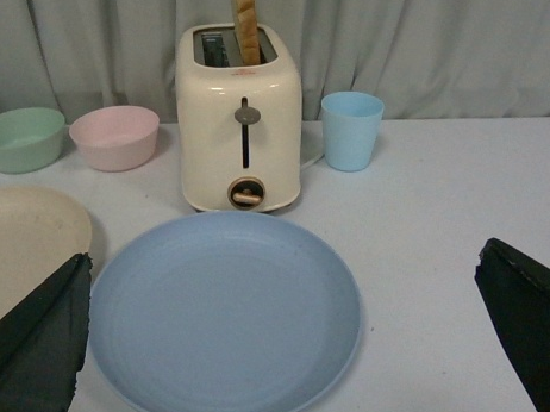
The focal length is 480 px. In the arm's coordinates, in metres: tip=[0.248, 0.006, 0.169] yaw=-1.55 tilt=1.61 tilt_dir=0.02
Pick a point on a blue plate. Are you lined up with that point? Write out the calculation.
Blue plate: pixel (224, 325)
Where the gripper would land if it went straight down: below the picture
Gap right in the picture: about -0.017 m
Gap up in the picture: about 0.205 m
Picture right, in the arm's axes = (cos(yaw), sin(yaw)) = (cos(-1.55), sin(-1.55)) = (0.021, -1.000)
Picture up, in the arm's axes = (-sin(yaw), cos(yaw)) = (1.000, 0.021)
Move = gap right * picture right + gap up * picture up = -0.017 * (0.021, -1.000) + 0.205 * (1.000, 0.021) = (0.205, 0.021) m
Goal = tip + move = (0.248, 0.006) + (0.205, 0.021) = (0.453, 0.027) m
Length of the move = sqrt(0.205^2 + 0.021^2) = 0.206 m
Lined up (within 0.02 m)? 0.206 >= 0.02, so no
